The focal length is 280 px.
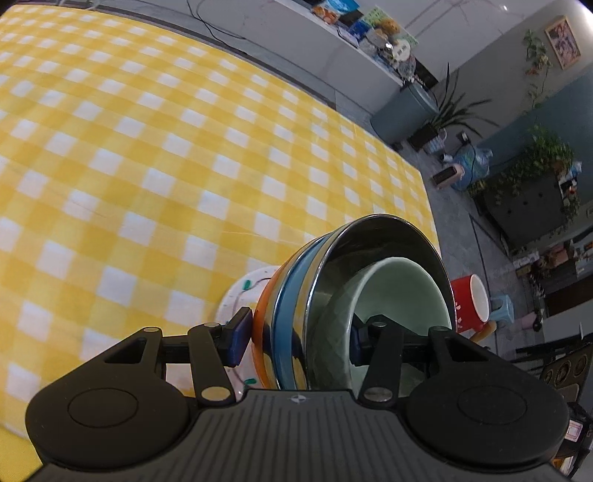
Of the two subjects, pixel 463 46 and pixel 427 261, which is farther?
pixel 463 46

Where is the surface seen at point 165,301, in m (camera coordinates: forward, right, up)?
(0.198, -0.104, -0.042)

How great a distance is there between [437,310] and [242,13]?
156.3cm

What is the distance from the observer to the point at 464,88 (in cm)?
141.8

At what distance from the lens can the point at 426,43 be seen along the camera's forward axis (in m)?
1.239

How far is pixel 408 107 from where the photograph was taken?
1296 millimetres

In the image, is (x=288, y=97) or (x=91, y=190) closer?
(x=91, y=190)

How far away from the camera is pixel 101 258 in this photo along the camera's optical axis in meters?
0.178

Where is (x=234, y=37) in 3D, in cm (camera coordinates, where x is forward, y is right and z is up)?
(112.1, -33.6, 110.8)

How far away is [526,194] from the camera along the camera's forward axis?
1856 mm

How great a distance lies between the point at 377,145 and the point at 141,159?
44.9 cm

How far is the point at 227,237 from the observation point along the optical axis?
0.828 ft

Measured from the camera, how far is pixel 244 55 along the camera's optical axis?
109.5cm

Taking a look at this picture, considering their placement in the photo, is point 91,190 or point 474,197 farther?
point 474,197

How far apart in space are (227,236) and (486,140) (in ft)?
7.841

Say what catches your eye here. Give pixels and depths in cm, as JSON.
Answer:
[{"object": "blue bowl", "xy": [287, 297], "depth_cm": 11.4}, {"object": "orange bowl", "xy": [265, 315], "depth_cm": 12.0}, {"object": "yellow checked tabletop", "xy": [148, 167], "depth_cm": 23.0}, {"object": "shiny steel bowl", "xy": [370, 241], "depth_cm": 17.1}, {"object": "pale green bowl", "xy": [392, 293], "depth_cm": 16.7}]

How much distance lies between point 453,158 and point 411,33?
112.8 centimetres

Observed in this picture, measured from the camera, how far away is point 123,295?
179 millimetres
